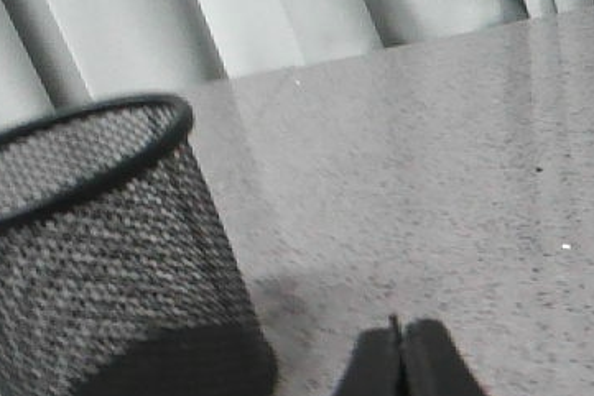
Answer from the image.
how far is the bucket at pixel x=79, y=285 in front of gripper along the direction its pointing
Still 9.7 centimetres.
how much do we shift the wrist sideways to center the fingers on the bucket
About 8.7 centimetres left.
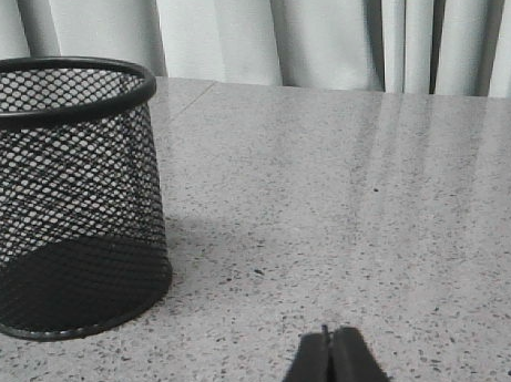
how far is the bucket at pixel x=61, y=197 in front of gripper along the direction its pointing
Still 9.6 centimetres.
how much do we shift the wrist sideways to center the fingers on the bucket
About 9.9 centimetres left.
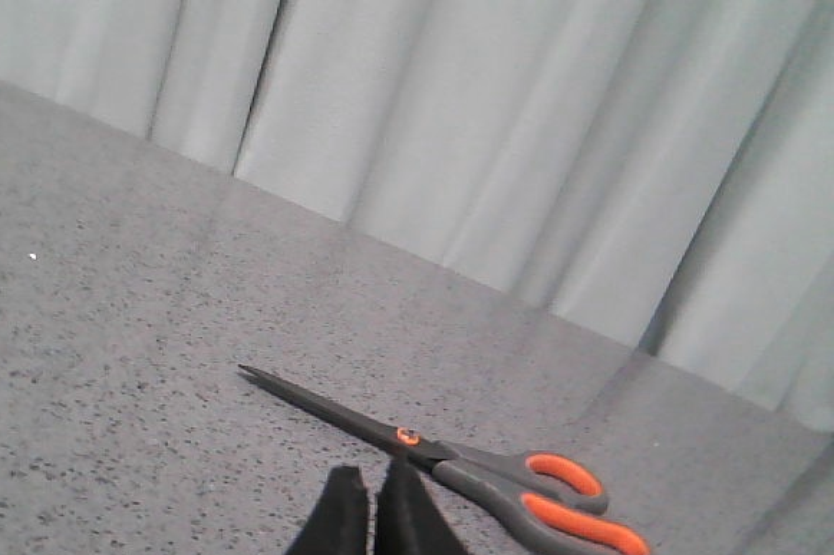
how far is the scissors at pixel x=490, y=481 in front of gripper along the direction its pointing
Still 16.4 centimetres.
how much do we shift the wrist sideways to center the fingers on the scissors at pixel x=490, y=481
About 5.2 centimetres right.
